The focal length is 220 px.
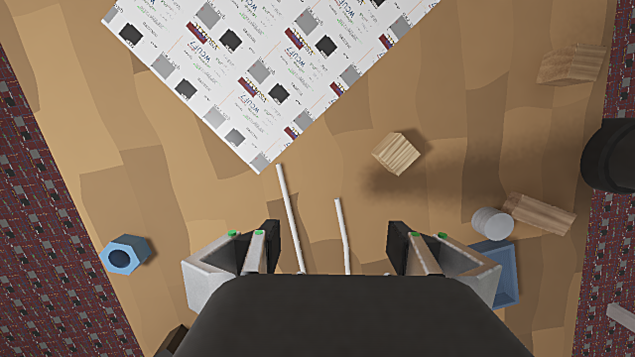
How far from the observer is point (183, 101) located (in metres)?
0.233

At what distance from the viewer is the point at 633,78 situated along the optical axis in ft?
3.596

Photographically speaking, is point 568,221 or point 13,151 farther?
point 13,151

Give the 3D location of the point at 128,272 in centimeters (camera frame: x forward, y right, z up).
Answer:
(25.3, -21.9, -10.9)

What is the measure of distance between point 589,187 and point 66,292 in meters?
2.103

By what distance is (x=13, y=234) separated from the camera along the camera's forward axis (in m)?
1.145

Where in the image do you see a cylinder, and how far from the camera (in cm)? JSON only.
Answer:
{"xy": [492, 223], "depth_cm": 25.7}

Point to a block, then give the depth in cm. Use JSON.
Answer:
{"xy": [395, 153], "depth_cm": 22.3}

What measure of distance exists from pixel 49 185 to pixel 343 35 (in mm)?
1639

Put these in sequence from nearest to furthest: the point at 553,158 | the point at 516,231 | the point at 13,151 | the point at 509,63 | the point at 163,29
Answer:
the point at 163,29 → the point at 509,63 → the point at 553,158 → the point at 516,231 → the point at 13,151

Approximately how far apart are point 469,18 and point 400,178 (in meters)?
0.179

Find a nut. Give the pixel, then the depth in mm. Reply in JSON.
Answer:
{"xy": [121, 258], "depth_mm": 262}

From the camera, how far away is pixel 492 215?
25.5cm

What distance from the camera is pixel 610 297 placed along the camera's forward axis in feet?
4.606

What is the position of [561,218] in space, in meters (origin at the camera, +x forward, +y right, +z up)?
(0.265, 0.296, -0.049)

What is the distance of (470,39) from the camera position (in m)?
0.230

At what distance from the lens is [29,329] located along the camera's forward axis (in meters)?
1.280

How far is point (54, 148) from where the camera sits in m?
0.238

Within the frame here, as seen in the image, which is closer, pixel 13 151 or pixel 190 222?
pixel 190 222

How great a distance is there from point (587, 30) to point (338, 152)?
295 mm
